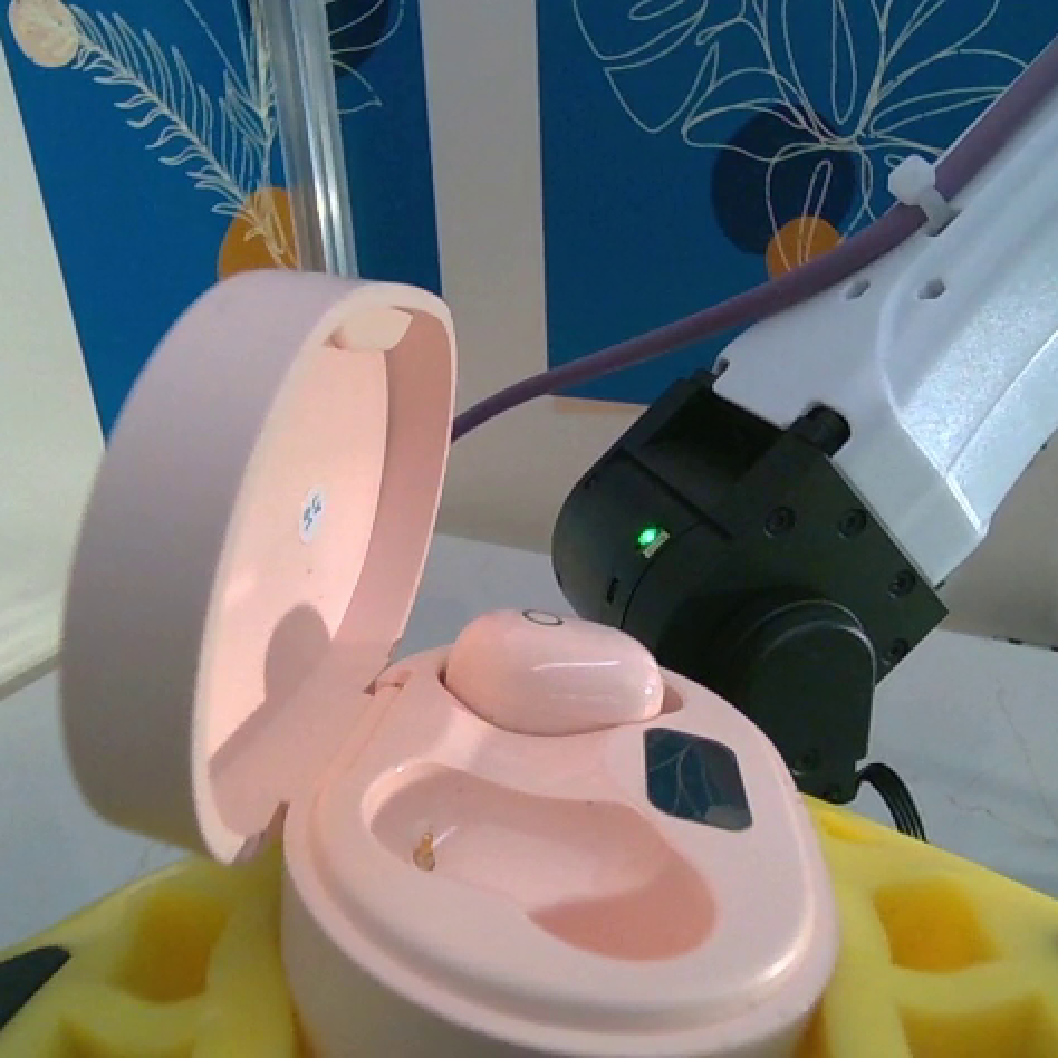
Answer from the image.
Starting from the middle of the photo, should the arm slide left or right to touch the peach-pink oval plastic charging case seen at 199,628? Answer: left
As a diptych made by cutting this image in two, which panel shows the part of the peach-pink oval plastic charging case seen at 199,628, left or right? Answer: left
